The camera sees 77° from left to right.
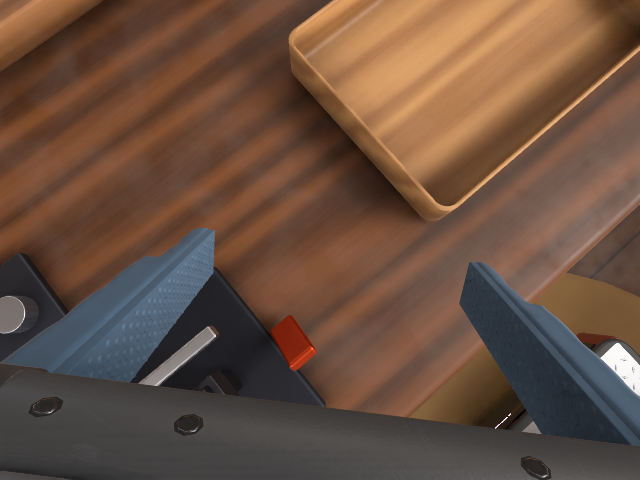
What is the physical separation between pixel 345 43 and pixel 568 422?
1.311 feet

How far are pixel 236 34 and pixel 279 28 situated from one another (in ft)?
0.15

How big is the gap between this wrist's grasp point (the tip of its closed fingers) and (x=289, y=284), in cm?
18.3

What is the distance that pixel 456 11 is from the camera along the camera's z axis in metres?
0.43

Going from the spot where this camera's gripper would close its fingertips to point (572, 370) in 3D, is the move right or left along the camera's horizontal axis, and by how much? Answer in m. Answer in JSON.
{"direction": "right", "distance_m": 0.064}

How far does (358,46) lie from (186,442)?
0.43 metres

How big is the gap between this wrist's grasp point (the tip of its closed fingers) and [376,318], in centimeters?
18.7

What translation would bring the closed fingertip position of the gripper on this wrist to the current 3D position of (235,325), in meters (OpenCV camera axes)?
(-0.086, 0.063, 0.157)

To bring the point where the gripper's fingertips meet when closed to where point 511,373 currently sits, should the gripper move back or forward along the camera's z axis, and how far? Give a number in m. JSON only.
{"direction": "back", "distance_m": 0.059}

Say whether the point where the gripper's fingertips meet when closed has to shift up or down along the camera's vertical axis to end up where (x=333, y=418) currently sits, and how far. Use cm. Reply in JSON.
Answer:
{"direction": "down", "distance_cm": 1.8}

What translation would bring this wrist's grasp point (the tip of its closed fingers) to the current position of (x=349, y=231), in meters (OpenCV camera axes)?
(0.019, -0.022, 0.185)

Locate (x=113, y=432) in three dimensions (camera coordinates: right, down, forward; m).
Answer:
(-0.033, 0.031, 0.064)

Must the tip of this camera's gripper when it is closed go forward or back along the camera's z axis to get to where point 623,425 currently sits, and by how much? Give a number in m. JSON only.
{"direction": "back", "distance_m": 0.110}

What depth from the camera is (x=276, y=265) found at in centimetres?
38.6

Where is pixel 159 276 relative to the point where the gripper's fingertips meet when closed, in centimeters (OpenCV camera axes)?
(-6.7, -0.1, -6.2)

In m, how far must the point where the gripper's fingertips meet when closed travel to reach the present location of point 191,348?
0.13

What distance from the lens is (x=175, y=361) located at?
270mm

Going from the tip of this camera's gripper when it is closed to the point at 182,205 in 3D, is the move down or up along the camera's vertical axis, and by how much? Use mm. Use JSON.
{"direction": "up", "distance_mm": 48}

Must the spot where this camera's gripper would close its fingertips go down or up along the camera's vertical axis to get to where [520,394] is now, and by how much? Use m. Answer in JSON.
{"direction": "down", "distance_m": 0.039}

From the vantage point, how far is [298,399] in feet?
1.17
